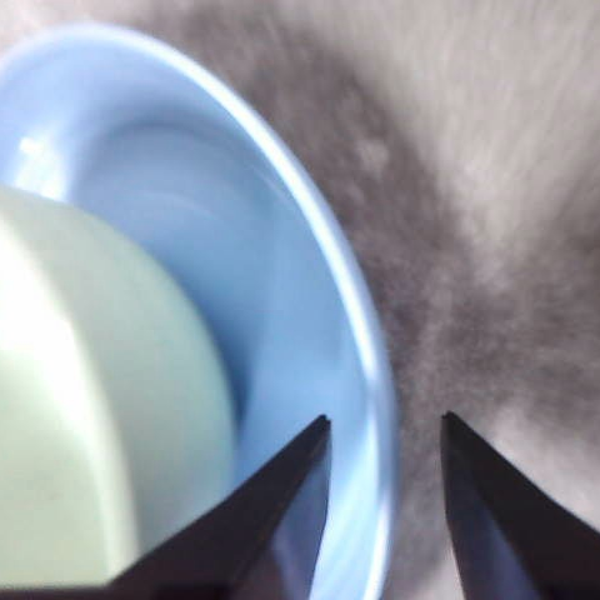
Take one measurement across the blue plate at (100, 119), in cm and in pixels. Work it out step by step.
Real span: about 14.8 cm
Edges: (36, 40), (394, 491)
Span in pixels = sqrt((394 - 36)^2 + (491 - 40)^2) = 576 px
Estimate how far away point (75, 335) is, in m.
0.11
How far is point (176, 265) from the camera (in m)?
0.18
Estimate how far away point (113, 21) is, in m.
0.17
